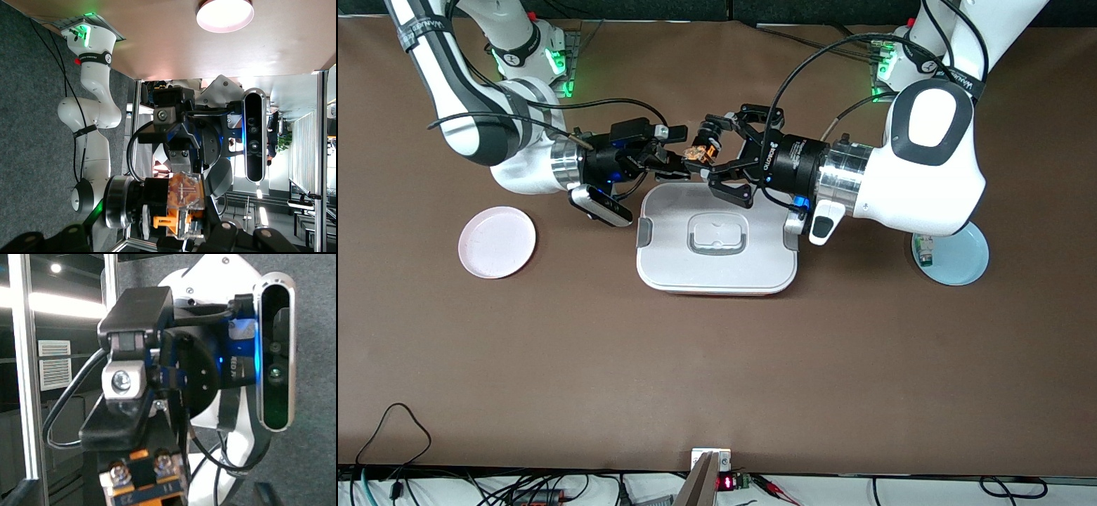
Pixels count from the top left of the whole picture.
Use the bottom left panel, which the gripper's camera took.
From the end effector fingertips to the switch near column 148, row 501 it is 25 millimetres.
